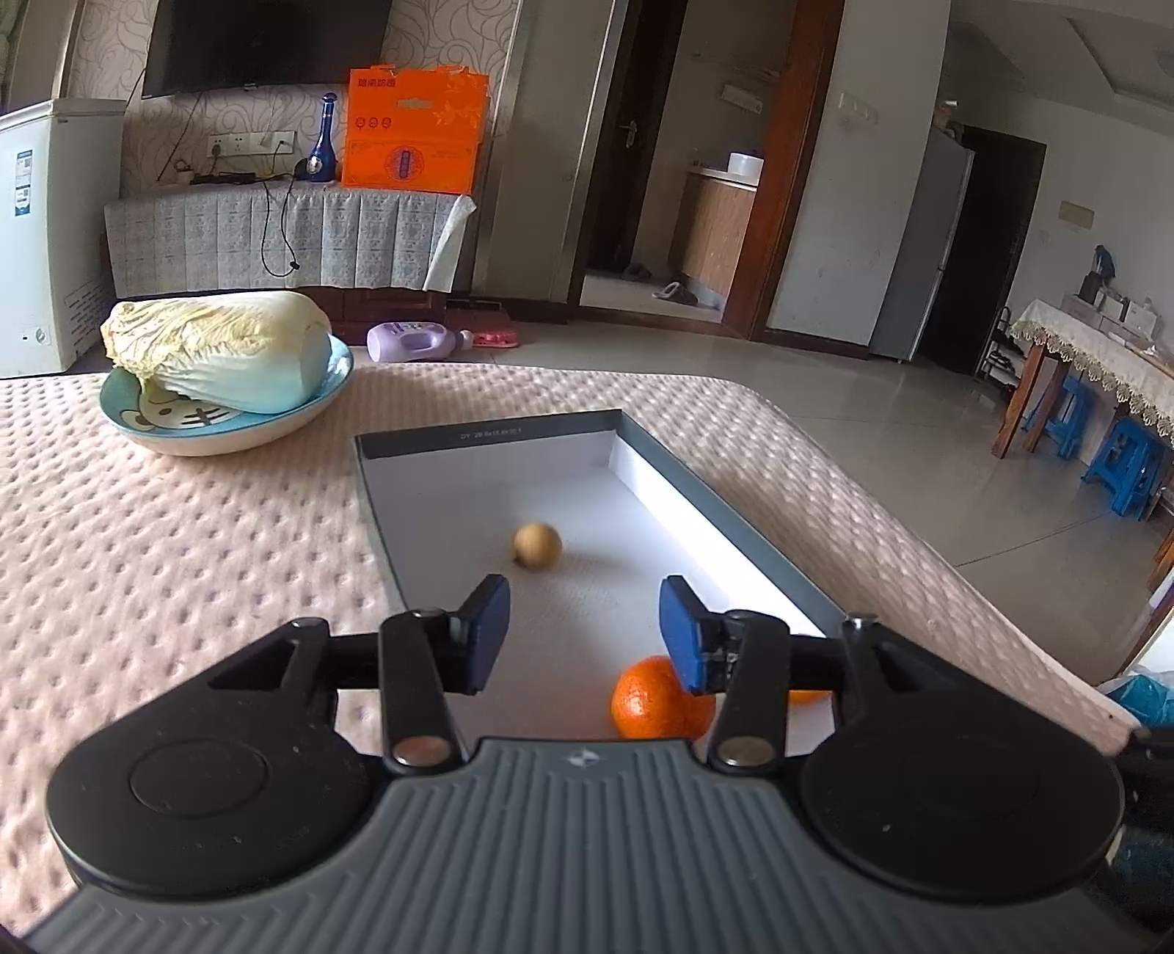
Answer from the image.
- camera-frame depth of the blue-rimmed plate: 11.2 in.
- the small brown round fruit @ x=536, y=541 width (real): 0.9 in.
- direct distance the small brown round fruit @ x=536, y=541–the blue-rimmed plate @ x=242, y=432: 7.5 in.
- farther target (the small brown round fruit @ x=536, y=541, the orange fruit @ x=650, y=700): The small brown round fruit.
